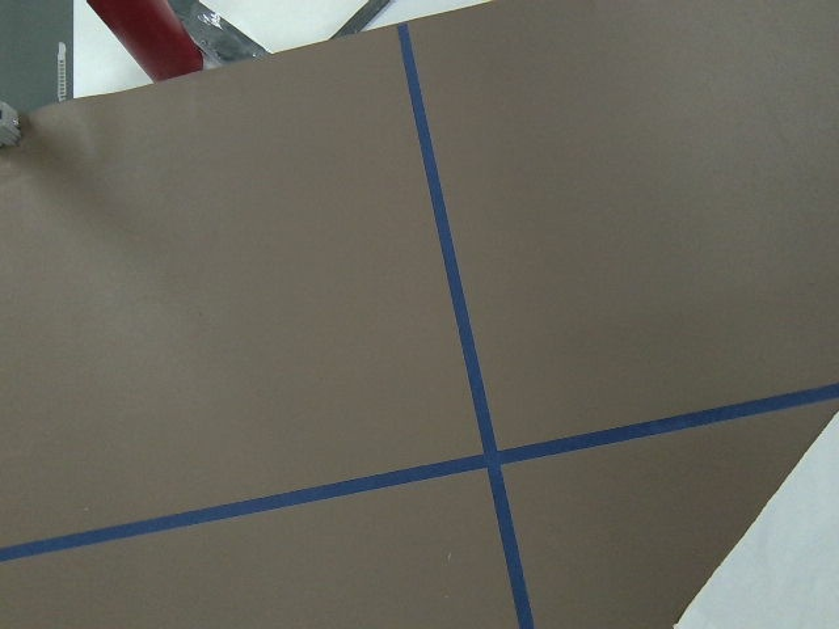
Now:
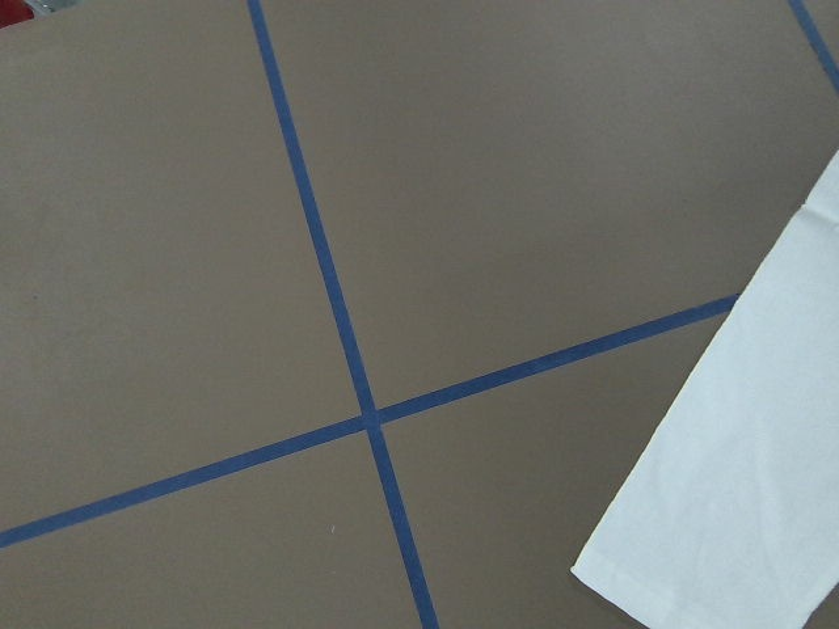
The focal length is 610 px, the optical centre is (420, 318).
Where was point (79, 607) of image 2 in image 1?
[217, 596]
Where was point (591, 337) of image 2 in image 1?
[709, 406]
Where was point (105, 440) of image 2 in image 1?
[252, 449]
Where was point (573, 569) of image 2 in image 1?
[675, 626]
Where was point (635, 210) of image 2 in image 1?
[760, 288]
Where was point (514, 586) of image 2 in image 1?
out of view
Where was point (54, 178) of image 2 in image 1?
[224, 209]
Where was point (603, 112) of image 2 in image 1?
[735, 191]
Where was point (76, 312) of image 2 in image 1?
[235, 331]
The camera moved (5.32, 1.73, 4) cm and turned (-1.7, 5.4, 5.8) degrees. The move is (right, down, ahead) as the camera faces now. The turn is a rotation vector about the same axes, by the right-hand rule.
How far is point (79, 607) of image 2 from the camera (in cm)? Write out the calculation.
Same point in image 1: (217, 596)
Lens distortion: small
Without the rotation = (217, 596) rotated by (1.7, -5.4, -5.8) degrees = (184, 606)
Parallax in x = 184 − 79 = 105 px
Pixels from centre = 184 − 420 = -236 px
Depth = (focal length × move right − pixels from centre × move ahead) ÷ parallax = (610 × 5.32 − (-236) × 4) ÷ 105 = (3245.2 − (-944)) ÷ 105 = 4189.2 ÷ 105 = 39.9 cm
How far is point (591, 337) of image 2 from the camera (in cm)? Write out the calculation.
Same point in image 1: (709, 406)
Lens distortion: small
Without the rotation = (709, 406) rotated by (1.7, -5.4, -5.8) degrees = (647, 359)
Parallax in x = 647 − 591 = 56 px
Pixels from centre = 647 − 420 = 227 px
Depth = (focal length × move right − pixels from centre × move ahead) ÷ parallax = (610 × 5.32 − 227 × 4) ÷ 56 = (3245.2 − 908) ÷ 56 = 2337.2 ÷ 56 = 41.7 cm
